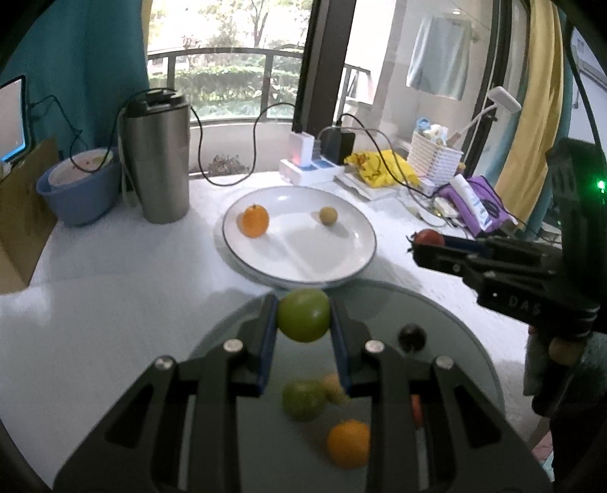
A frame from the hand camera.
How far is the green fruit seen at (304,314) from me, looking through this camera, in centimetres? Roughly 10.4 centimetres.
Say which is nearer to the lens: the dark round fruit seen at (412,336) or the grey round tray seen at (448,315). It's the dark round fruit.
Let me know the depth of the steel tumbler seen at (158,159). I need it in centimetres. 21.5 centimetres, roughly.
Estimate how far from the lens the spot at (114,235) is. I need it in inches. 9.3 inches, roughly.
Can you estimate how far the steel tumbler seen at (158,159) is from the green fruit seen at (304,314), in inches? Best guess: 9.3 inches.
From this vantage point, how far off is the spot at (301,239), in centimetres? About 28.1 centimetres.
